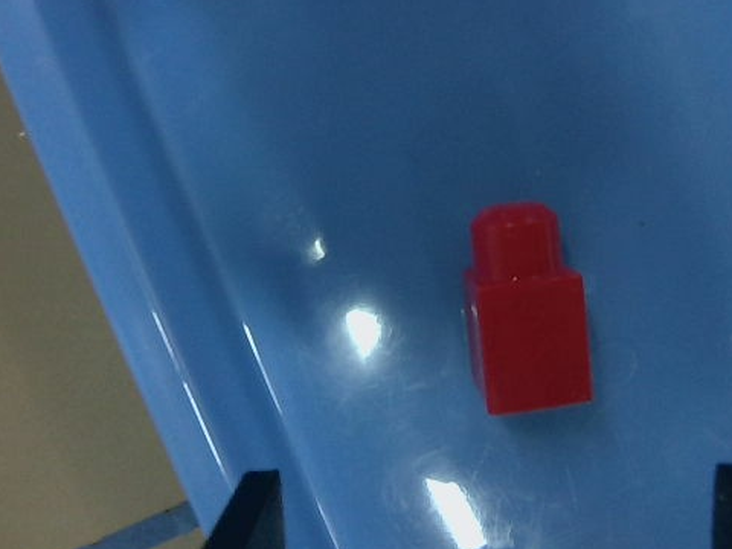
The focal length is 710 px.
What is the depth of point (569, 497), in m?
0.241
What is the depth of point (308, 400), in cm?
22.7
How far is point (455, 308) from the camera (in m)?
0.229
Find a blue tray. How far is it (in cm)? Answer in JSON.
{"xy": [177, 166], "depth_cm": 21.3}
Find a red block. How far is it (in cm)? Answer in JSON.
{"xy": [529, 321], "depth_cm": 20.1}
